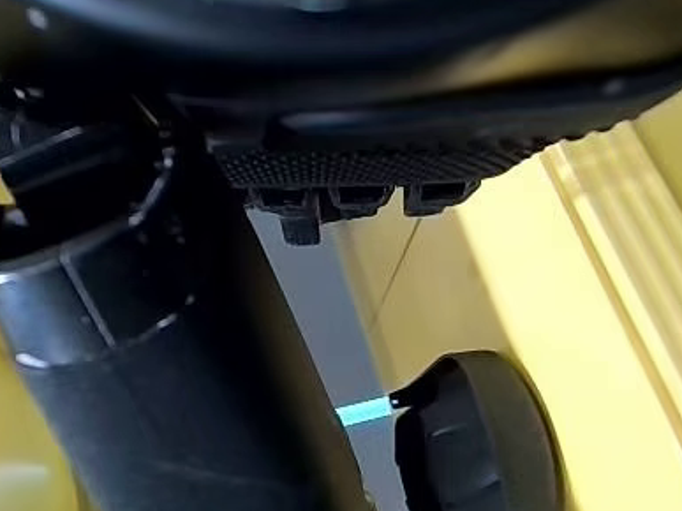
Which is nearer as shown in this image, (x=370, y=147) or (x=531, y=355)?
(x=370, y=147)

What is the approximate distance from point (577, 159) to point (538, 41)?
0.256 metres

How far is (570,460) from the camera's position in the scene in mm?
311

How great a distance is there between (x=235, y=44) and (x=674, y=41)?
1.60 inches

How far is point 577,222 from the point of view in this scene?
0.928 ft

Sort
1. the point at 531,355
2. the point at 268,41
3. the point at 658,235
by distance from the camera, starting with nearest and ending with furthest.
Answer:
1. the point at 268,41
2. the point at 658,235
3. the point at 531,355

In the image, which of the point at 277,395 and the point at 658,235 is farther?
the point at 658,235

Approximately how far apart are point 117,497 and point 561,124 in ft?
0.209

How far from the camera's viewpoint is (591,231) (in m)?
0.275

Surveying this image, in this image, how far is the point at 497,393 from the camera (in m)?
0.330

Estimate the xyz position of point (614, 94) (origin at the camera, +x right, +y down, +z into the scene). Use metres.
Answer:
(0.026, -0.015, 0.057)

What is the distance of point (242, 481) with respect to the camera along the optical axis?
0.058 metres

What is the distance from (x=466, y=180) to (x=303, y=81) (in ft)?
0.122

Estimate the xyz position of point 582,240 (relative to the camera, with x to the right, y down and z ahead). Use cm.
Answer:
(11.9, -0.6, 27.9)

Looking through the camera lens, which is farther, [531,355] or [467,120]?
[531,355]

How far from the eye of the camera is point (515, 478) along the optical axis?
0.992ft

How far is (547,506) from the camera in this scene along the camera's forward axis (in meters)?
0.303

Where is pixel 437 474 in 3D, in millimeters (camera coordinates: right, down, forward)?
(74, 167, 394)

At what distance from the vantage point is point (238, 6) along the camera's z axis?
4.6 centimetres

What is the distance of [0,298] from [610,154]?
0.956 feet

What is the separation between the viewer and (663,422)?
9.46 inches

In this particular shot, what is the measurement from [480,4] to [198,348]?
40 millimetres

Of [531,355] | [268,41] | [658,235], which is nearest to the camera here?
[268,41]
